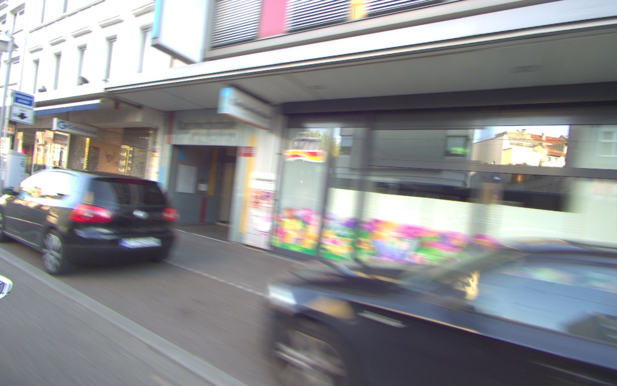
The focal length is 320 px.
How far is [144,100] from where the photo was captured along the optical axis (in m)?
8.73

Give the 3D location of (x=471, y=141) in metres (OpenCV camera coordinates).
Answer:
(3.37, -1.22, 6.62)

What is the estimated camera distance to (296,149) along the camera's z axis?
7.25m

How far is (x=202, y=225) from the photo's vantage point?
35.5ft

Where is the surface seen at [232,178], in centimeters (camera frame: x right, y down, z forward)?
(-298, -87, 1218)

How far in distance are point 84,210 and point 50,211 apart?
1.75 ft

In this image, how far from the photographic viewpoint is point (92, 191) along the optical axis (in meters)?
4.44

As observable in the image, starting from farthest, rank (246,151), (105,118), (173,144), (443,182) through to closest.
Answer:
(443,182), (105,118), (173,144), (246,151)

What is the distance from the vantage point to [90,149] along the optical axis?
1204 cm

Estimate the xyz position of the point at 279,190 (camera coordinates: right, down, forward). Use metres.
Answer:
(-0.71, -0.25, 7.40)

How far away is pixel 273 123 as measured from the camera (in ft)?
24.9

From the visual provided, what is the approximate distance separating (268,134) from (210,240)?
10.3 feet

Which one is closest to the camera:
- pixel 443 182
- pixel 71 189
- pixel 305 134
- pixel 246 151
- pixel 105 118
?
pixel 71 189

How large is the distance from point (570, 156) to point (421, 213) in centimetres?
384

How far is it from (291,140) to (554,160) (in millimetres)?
6238

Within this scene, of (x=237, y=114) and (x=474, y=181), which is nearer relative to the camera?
(x=237, y=114)

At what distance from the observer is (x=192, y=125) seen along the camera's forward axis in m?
9.12

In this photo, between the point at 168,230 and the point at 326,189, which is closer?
the point at 168,230

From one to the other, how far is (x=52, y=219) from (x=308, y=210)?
4.40 m

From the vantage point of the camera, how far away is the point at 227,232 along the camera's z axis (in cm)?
998

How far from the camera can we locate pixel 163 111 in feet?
32.2

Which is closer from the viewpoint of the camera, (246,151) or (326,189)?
(326,189)

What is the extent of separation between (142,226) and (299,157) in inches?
141
